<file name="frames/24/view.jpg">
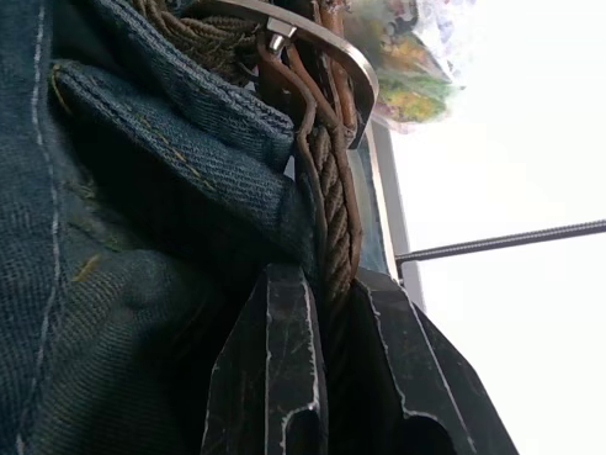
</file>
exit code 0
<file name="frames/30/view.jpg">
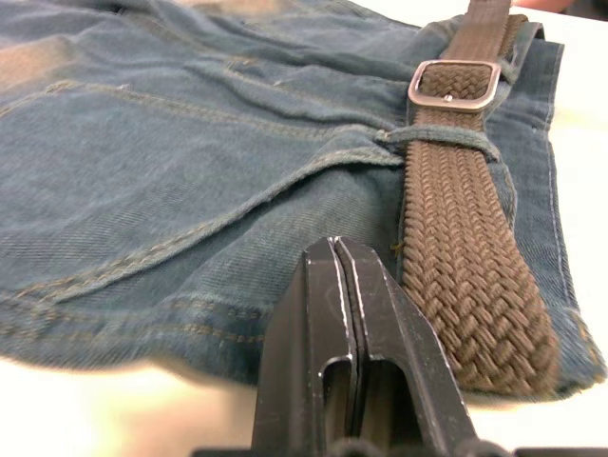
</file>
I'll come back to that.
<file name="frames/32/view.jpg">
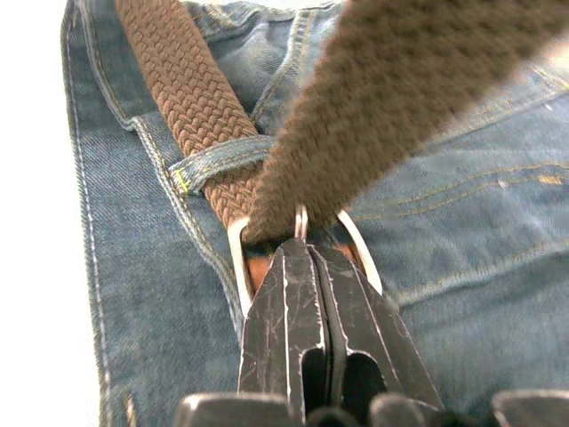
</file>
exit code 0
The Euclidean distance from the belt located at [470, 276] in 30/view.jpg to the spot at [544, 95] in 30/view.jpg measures 0.171 metres.
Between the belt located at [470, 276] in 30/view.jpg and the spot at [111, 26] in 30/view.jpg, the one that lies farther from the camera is the spot at [111, 26] in 30/view.jpg.
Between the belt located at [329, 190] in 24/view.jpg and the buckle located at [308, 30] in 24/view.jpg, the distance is 0.035 metres.
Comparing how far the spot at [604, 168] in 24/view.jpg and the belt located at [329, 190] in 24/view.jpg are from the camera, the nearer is the belt located at [329, 190] in 24/view.jpg.
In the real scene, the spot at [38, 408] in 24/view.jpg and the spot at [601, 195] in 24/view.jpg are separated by 0.809 metres, point to point.
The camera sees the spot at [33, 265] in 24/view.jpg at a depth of 0.069 metres.
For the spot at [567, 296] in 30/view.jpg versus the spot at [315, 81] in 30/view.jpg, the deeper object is the spot at [315, 81] in 30/view.jpg.
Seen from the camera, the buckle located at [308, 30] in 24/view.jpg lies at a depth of 0.100 metres.
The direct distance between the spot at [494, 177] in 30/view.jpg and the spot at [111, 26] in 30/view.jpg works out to 0.285 metres.
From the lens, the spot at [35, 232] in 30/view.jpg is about 0.113 metres away.
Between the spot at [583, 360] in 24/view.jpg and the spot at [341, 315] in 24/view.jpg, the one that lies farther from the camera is the spot at [583, 360] in 24/view.jpg.
